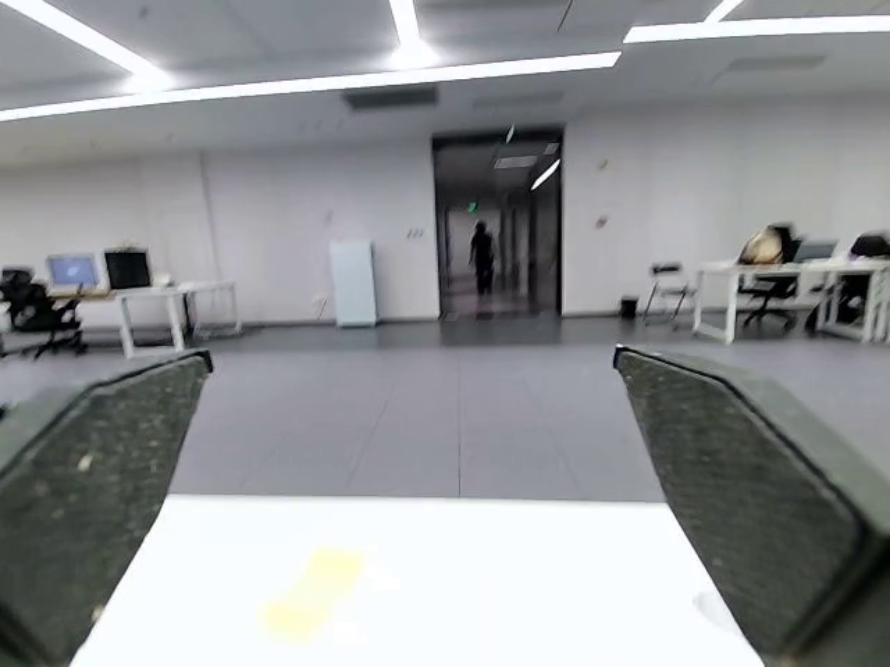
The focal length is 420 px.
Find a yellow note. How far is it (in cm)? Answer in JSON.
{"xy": [303, 610], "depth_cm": 33.8}
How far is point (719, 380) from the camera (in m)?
0.07
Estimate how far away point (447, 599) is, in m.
0.34
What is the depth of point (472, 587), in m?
0.36
